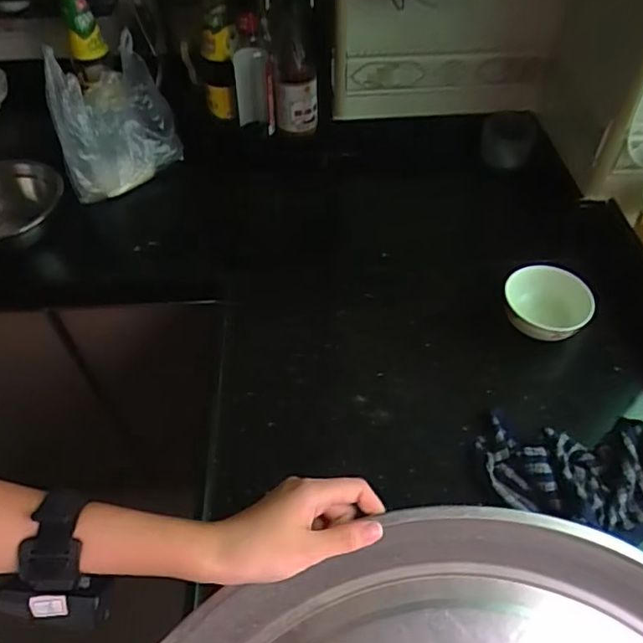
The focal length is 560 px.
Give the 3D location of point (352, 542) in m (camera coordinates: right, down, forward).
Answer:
(0.021, 0.155, 0.396)

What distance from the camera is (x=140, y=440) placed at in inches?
44.01

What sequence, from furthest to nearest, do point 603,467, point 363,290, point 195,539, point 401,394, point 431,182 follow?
1. point 431,182
2. point 363,290
3. point 401,394
4. point 603,467
5. point 195,539

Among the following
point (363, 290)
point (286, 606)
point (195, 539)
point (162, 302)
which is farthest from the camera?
point (162, 302)

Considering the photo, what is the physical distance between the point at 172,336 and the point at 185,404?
184 mm

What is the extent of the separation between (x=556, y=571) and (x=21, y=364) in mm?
918

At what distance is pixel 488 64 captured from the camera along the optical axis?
2.798 ft

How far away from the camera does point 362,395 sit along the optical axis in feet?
2.225

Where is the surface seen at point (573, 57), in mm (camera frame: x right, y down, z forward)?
(374, -393, 835)

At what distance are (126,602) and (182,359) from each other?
422mm

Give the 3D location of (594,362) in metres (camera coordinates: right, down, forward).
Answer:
(0.366, 0.056, 0.757)

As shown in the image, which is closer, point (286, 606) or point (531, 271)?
point (286, 606)

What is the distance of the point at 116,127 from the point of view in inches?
35.56

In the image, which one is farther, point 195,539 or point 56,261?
point 56,261

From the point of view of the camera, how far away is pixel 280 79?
0.940 m

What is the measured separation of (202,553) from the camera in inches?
14.43

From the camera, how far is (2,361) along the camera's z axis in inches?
39.01

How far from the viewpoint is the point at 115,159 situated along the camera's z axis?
91.4 centimetres

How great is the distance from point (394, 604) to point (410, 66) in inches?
29.66

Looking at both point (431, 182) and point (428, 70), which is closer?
point (428, 70)

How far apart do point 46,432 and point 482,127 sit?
975 millimetres

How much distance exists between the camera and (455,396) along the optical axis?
675 mm

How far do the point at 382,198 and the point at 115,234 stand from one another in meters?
0.494
